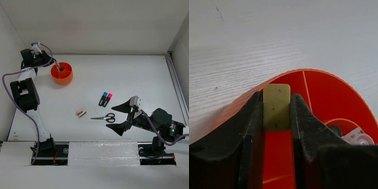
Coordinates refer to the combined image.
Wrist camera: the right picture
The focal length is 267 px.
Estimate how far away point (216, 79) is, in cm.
27.2
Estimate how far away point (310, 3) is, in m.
0.38
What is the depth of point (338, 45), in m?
0.38
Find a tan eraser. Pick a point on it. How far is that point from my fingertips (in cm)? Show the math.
Where the fingertips would meet: pixel (278, 98), depth ≈ 14.9 cm
Tan eraser: pixel (276, 109), depth ≈ 12.4 cm
Ahead = object depth - fingertip depth = 12.4 - 14.9 = -2.5 cm
Right of the fingertips ≈ 0.0 cm
Down from the fingertips ≈ 0.3 cm
Straight-line distance = √(ahead² + right² + down²) = √((-2.5)² + 0.0² + 0.3²) = 2.5 cm
